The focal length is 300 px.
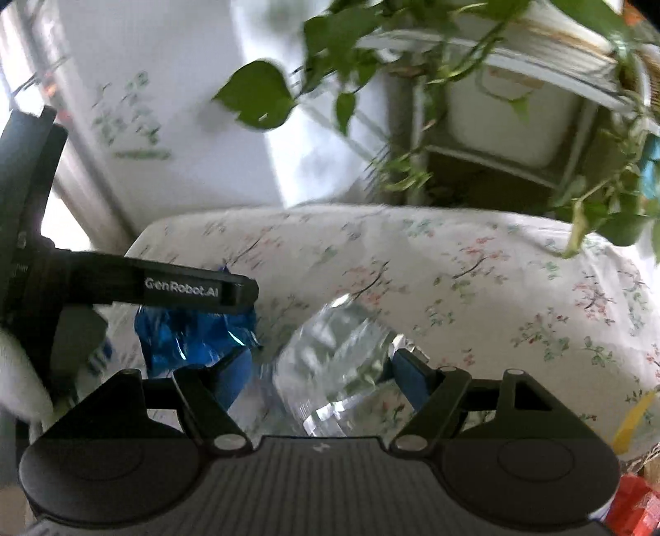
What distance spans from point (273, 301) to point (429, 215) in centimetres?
16.2

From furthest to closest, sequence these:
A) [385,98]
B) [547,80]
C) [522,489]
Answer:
1. [385,98]
2. [547,80]
3. [522,489]

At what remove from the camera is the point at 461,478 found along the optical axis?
0.04 m

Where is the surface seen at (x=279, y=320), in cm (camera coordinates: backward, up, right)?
(-21.4, -2.7, -2.9)

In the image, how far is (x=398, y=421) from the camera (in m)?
0.16

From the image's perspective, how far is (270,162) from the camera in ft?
0.82

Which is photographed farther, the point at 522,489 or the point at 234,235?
the point at 234,235

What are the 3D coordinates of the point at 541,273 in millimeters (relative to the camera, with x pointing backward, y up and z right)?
(-208, 7, 186)

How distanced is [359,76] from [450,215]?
0.537 ft

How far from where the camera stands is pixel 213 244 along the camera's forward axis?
0.28m

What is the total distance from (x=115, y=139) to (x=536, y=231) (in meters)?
0.55

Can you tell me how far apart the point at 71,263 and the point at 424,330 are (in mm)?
201

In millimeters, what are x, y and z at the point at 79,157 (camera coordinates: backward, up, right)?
(-472, 272, -526)

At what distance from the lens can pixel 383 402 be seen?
166 millimetres

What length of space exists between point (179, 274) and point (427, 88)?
18.3 centimetres

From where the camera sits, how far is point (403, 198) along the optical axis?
505 millimetres

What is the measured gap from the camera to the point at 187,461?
0.158 ft

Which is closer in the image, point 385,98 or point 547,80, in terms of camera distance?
point 547,80

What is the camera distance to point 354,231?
0.867ft

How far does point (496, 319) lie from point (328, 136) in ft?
0.80

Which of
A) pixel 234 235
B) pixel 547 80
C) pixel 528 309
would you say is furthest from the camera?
pixel 234 235

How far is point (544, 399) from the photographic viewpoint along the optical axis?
0.06 metres

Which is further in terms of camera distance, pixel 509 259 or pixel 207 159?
pixel 207 159
